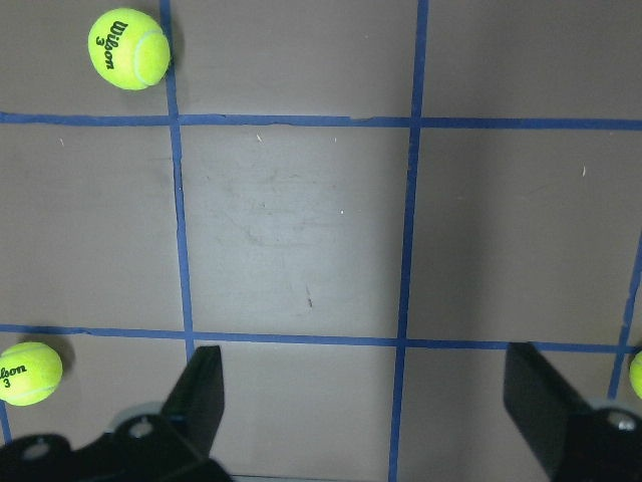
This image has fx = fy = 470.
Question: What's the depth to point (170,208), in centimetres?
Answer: 49.7

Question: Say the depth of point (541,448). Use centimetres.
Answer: 11.9

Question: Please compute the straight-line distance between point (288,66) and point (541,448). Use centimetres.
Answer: 40.9

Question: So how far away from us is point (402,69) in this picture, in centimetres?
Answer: 44.7

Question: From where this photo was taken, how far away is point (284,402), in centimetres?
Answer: 55.8

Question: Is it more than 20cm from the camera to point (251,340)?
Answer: Yes.

